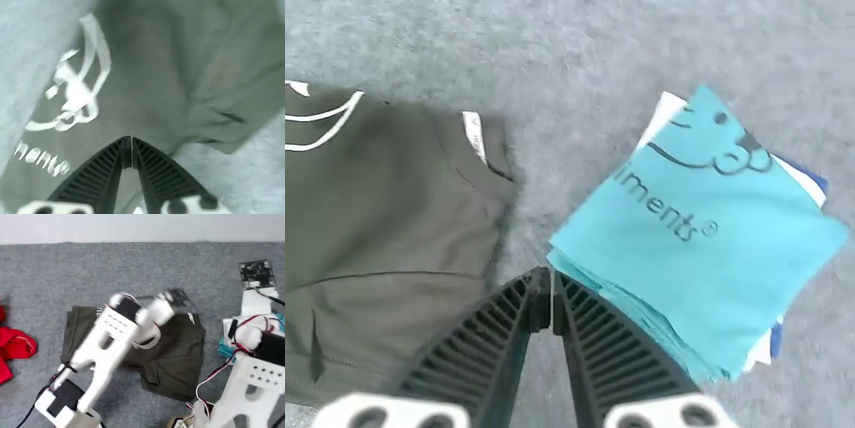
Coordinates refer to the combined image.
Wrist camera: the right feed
Query: Compute the depth of the folded turquoise shirt near x=704, y=259 in camera coordinates. Report lengths in inches. Format: JSON
Result: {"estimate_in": 10.7}
Query: Find the depth of the spot at pixel x=334, y=314. Report lengths in inches. Format: JSON
Result: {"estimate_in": 10.5}
Query: Is the spot at pixel x=506, y=19 out past 29 inches from the camera? Format: JSON
Result: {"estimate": false}
Query: Let me check the distance from the spot at pixel x=810, y=35 to the folded turquoise shirt near x=704, y=259. Report lengths in inches. Format: JSON
Result: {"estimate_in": 10.2}
Query: Roughly how much farther back than the spot at pixel x=531, y=321 is the spot at pixel x=810, y=35 in inches? Format: JSON
Result: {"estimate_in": 9.9}
